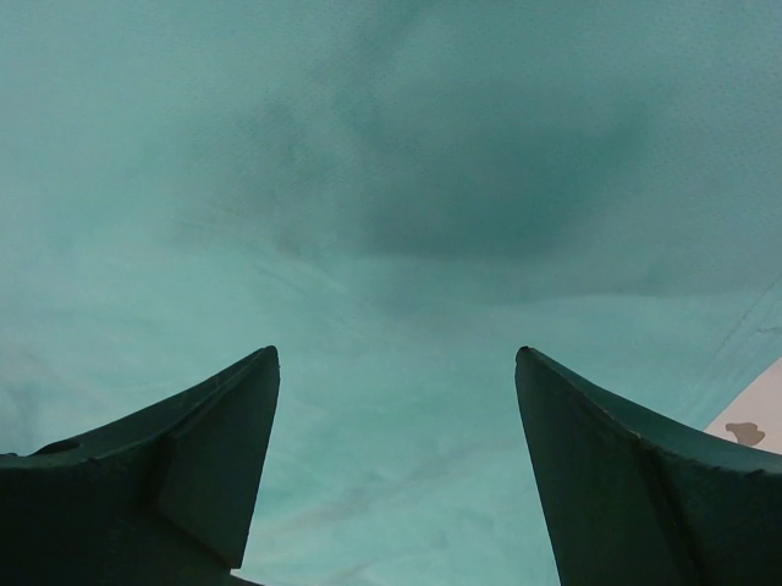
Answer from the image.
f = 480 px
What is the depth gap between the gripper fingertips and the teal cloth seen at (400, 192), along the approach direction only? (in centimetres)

4.5

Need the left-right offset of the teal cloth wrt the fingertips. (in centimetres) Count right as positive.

0.1

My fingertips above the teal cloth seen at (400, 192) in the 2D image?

no

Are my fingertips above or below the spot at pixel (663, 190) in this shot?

below

